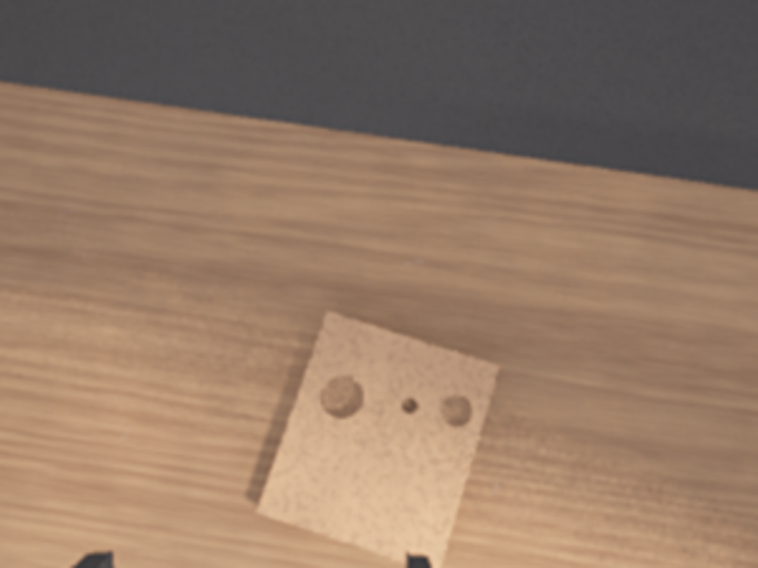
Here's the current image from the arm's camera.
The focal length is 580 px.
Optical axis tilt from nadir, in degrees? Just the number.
15
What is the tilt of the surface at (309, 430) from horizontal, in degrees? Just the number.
0
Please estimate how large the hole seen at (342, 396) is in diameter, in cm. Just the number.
2
